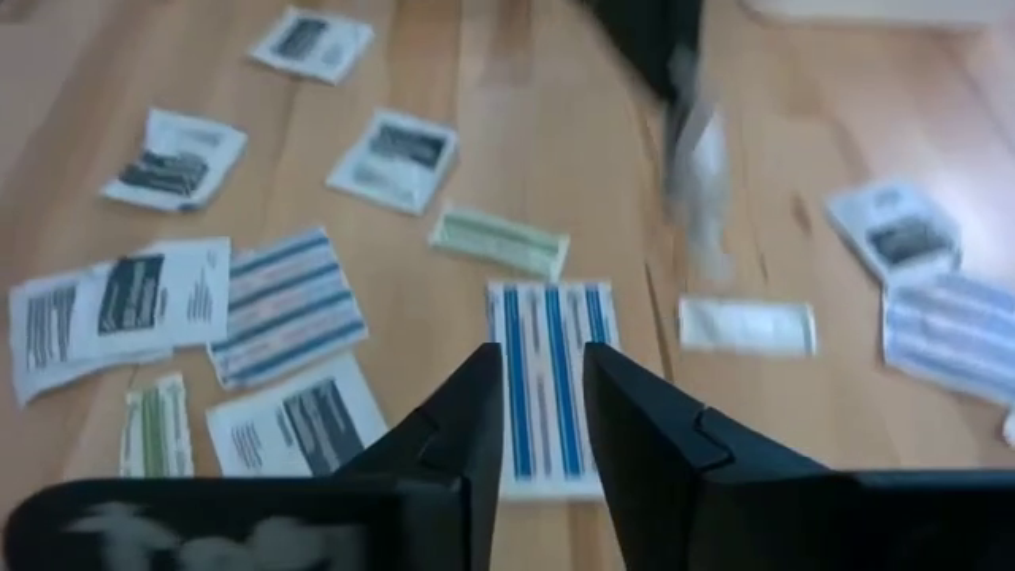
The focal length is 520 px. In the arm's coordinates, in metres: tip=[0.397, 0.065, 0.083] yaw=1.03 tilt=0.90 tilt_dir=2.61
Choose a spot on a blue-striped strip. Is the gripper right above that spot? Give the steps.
Blue-striped strip: pixel (555, 322)
Where the gripper would land: (536, 463)
Error right in the image ≈ 0.009 m
Error up in the image ≈ 0.058 m
Image right, in the arm's axes = (cos(yaw), sin(yaw)) = (cos(1.03), sin(1.03)) = (0.515, 0.857)
Image up, in the arm's axes = (-sin(yaw), cos(yaw)) = (-0.857, 0.515)
Move = error right · image right + error up · image up = 0.009 · (0.515, 0.857) + 0.058 · (-0.857, 0.515) = (-0.045, 0.038) m
New position = tip + move = (0.397, 0.065) + (-0.045, 0.038) = (0.352, 0.103) m
Distance to move = √((-0.045)² + 0.038²) = 0.059 m
Lined up (within 0.02 m)? 0.059 ≥ 0.02, so no
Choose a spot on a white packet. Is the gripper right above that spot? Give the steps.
White packet: pixel (392, 168)
Where the gripper would land: (536, 463)
Error right in the image ≈ -0.068 m
Error up in the image ≈ 0.138 m
Image right, in the arm's axes = (cos(yaw), sin(yaw)) = (cos(1.03), sin(1.03)) = (0.515, 0.857)
Image up, in the arm's axes = (-sin(yaw), cos(yaw)) = (-0.857, 0.515)
Move = error right · image right + error up · image up = -0.068 · (0.515, 0.857) + 0.138 · (-0.857, 0.515) = (-0.153, 0.013) m
New position = tip + move = (0.397, 0.065) + (-0.153, 0.013) = (0.244, 0.078) m
Distance to move = √((-0.153)² + 0.013²) = 0.154 m
Lined up (within 0.02 m)? 0.154 ≥ 0.02, so no
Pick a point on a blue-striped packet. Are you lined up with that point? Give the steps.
Blue-striped packet: pixel (297, 319)
Where the gripper would land: (536, 463)
Error right in the image ≈ -0.097 m
Error up in the image ≈ 0.055 m
Image right, in the arm's axes = (cos(yaw), sin(yaw)) = (cos(1.03), sin(1.03)) = (0.515, 0.857)
Image up, in the arm's axes = (-sin(yaw), cos(yaw)) = (-0.857, 0.515)
Move = error right · image right + error up · image up = -0.097 · (0.515, 0.857) + 0.055 · (-0.857, 0.515) = (-0.097, -0.055) m
New position = tip + move = (0.397, 0.065) + (-0.097, -0.055) = (0.300, 0.010) m
Distance to move = √((-0.097)² + (-0.055)²) = 0.112 m
Lined up (within 0.02 m)? 0.112 ≥ 0.02, so no
